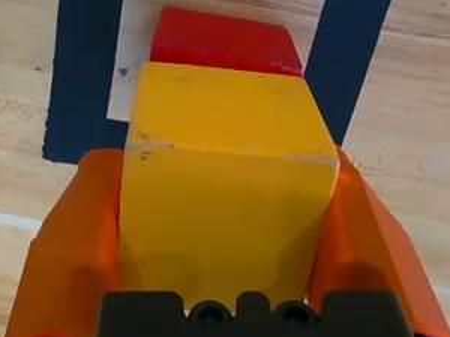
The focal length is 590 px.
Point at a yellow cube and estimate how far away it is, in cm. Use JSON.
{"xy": [231, 167], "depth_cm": 11.5}
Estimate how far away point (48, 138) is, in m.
0.206
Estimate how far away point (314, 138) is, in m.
0.121
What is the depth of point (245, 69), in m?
0.152
